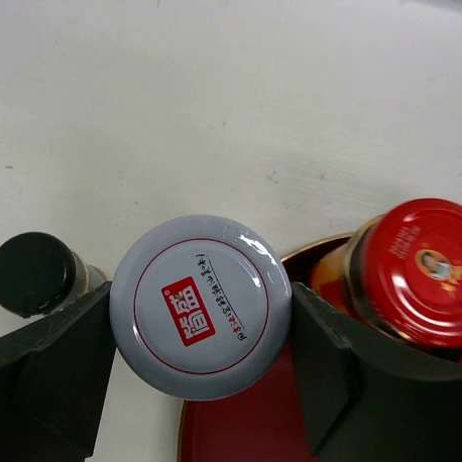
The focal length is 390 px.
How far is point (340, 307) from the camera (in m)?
0.211
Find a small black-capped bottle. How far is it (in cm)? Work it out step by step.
Pixel: (37, 276)
Edges: (16, 313), (66, 245)
Size in the image = √((66 − 16)² + (313 − 245)²) = 84 px
Physical size ≈ 3.9 cm
Depth = focal length × physical size / size in the image = 390 × 3.9 / 84 = 18.1 cm
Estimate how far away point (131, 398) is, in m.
0.278
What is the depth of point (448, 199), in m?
0.330
